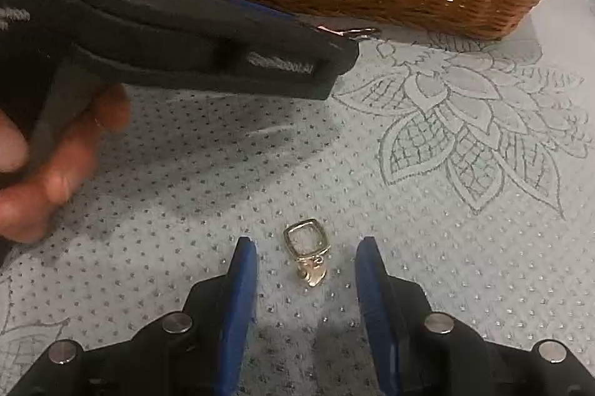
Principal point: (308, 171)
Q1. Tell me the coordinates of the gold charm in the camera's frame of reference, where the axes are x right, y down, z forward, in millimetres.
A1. 1, 35, 127

